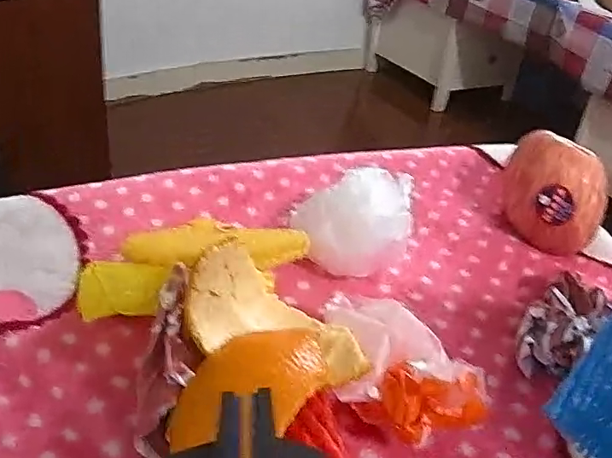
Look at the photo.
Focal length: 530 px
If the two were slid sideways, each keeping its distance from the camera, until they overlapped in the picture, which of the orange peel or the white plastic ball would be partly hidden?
The white plastic ball

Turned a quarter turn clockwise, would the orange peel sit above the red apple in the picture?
Yes

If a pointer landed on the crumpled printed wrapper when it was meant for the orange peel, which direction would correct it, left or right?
Left

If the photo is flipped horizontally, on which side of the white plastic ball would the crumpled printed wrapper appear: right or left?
Left

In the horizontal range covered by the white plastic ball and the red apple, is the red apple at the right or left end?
Right

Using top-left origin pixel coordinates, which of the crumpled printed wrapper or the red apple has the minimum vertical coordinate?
The red apple

